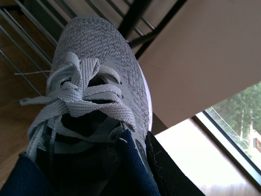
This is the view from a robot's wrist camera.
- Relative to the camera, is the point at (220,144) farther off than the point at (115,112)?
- yes
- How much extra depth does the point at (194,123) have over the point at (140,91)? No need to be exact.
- 106 centimetres
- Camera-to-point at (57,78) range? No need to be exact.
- 9 centimetres
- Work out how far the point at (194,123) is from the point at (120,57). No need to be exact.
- 117 centimetres
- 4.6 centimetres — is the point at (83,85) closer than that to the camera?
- no
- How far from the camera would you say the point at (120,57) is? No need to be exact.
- 14 centimetres
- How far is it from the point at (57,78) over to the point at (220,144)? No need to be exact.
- 134 centimetres
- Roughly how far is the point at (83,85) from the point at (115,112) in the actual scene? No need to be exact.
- 2 centimetres
